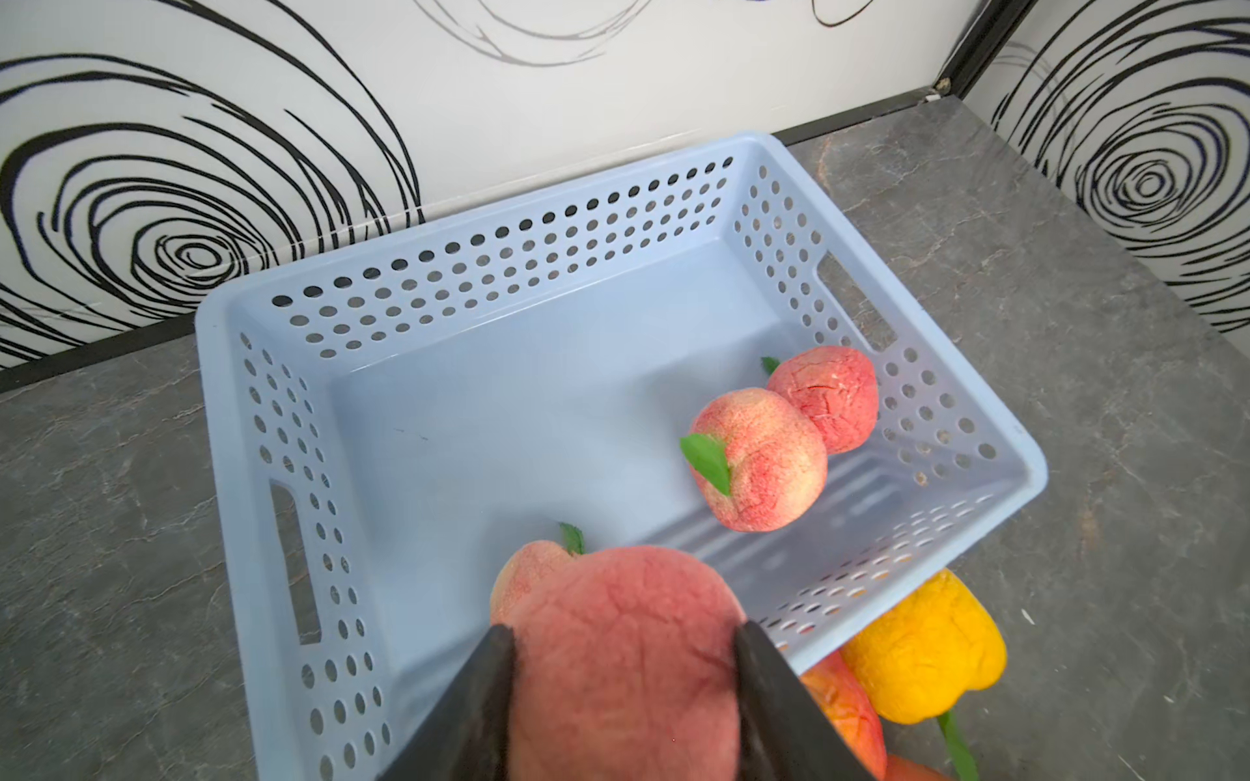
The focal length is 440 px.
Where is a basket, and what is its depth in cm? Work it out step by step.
Pixel: (222, 420)
Edge pixels: (224, 546), (961, 353)
Size in pixels = √((961 - 224)² + (546 - 353)²) = 762 px
Physical size ≈ 34.9 cm
Depth = focal length × physical size / size in pixels = 440 × 34.9 / 762 = 20.2 cm
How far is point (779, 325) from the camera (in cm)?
33.1
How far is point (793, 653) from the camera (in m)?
0.17
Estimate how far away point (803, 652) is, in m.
0.17
